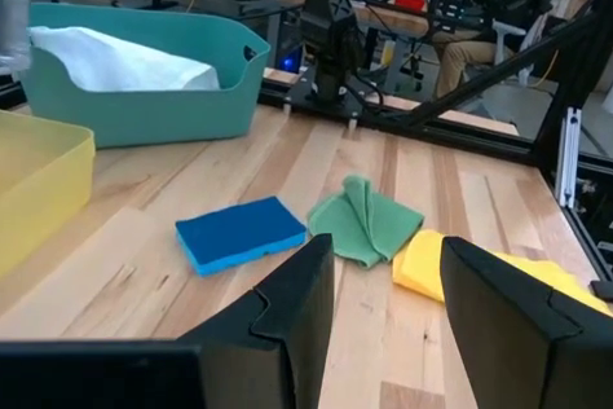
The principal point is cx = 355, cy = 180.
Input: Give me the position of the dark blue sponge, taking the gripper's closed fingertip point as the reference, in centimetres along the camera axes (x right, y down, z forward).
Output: (-10.8, 2.8, 29.8)
